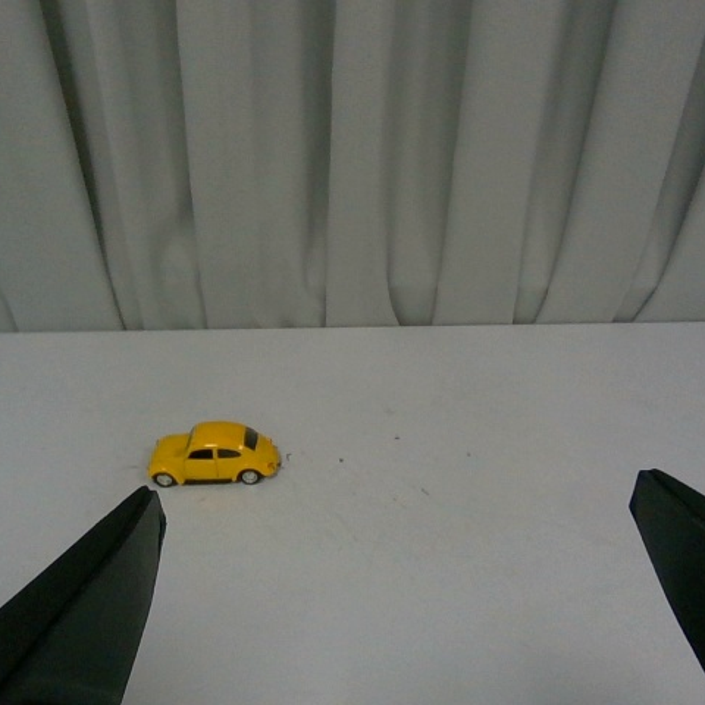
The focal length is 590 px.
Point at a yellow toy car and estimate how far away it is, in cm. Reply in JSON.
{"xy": [222, 451], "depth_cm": 43.9}
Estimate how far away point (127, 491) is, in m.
0.478
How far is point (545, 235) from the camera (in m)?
0.616
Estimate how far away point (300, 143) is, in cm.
56.1
